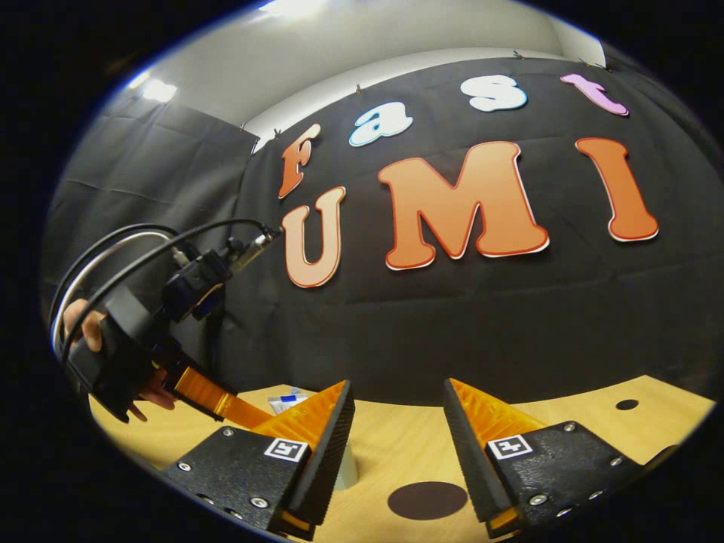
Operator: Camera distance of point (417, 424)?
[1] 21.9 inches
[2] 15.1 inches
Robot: 2
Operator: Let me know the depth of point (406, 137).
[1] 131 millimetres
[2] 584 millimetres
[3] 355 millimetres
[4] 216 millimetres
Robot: 2
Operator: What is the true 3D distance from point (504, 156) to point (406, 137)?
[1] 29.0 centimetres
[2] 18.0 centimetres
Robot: 1
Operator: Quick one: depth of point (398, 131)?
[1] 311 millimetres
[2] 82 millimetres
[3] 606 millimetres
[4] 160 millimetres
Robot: 3
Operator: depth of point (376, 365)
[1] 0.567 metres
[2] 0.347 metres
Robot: 1
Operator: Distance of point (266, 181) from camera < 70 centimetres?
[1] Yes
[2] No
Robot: 2
